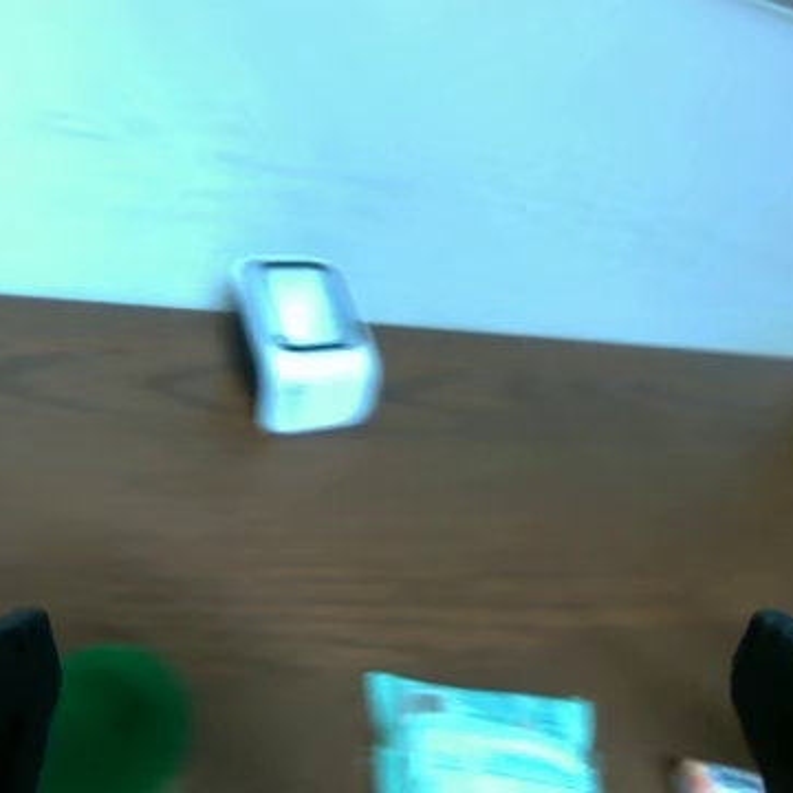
How much does the wrist need to advance for the fingertips to be even with the teal packet? A rough figure will do.
0.19 metres forward.

Does the end effector have to travel left to line up with the teal packet?
Nope

End effector frame, image vertical: up or down toward the teal packet?
The answer is down.

